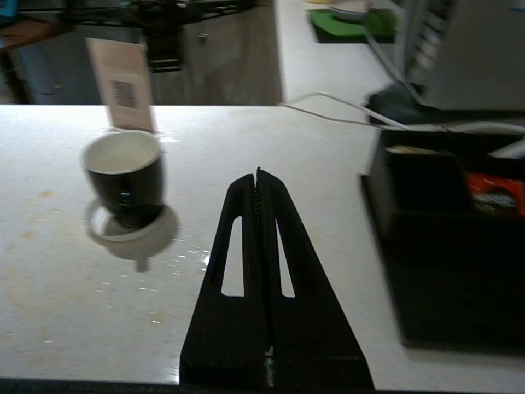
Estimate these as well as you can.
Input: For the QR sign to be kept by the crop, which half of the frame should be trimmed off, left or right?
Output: right
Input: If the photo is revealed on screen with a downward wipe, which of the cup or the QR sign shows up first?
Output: the QR sign
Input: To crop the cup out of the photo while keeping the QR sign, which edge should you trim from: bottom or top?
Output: bottom
